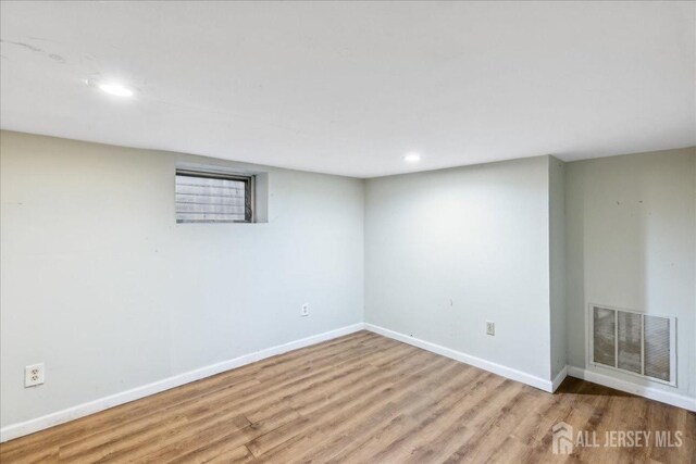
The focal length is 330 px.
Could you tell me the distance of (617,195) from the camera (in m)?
2.77

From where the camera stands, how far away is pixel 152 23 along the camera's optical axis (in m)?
0.97

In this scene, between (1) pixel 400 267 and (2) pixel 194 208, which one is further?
(1) pixel 400 267

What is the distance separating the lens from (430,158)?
2889 mm

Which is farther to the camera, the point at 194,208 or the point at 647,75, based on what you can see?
the point at 194,208

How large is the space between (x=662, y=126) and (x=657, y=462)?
1981mm

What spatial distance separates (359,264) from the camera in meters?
4.31

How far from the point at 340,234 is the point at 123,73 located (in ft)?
9.78

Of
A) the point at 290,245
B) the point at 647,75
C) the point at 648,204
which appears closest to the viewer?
the point at 647,75

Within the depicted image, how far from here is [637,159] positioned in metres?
2.67

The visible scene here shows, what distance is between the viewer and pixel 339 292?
4.09 m

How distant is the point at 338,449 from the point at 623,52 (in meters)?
2.39

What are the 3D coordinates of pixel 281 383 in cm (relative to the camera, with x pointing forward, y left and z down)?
(288, 59, 132)

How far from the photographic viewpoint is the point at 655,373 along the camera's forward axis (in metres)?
2.61

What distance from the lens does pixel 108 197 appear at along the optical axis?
246 cm

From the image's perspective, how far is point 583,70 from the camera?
124 centimetres

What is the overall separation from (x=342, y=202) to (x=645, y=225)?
287 centimetres

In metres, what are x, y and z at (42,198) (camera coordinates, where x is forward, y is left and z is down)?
(2.20, 2.04, -0.23)

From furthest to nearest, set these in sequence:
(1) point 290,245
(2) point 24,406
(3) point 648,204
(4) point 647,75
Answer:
1. (1) point 290,245
2. (3) point 648,204
3. (2) point 24,406
4. (4) point 647,75

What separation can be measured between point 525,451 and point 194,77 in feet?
8.89

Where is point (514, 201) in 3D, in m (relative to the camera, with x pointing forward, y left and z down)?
(2.96, -1.50, -0.27)

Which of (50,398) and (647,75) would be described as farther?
(50,398)

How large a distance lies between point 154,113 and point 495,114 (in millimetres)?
1823
